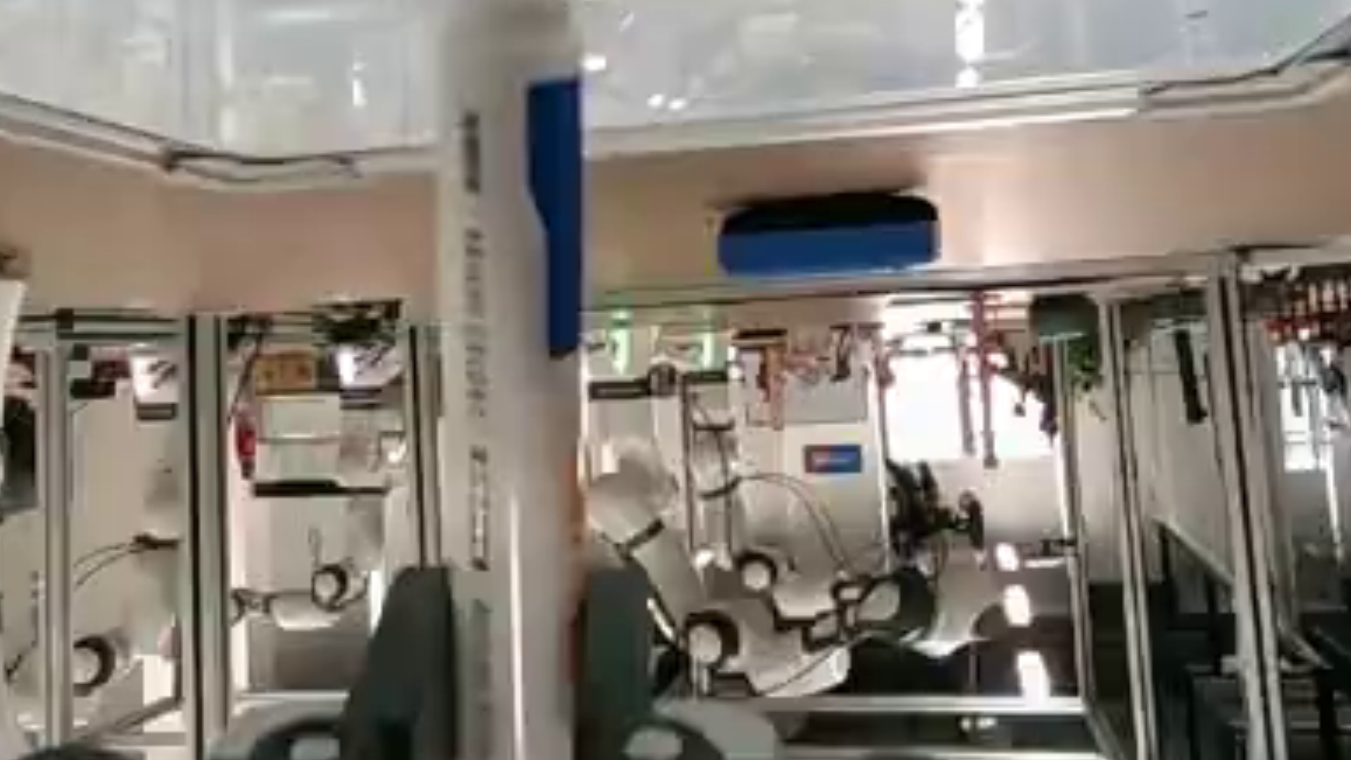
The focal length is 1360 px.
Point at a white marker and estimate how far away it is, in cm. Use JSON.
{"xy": [509, 194], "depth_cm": 13.2}
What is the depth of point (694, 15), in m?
0.239
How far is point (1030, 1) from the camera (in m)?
0.238
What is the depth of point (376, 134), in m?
0.338
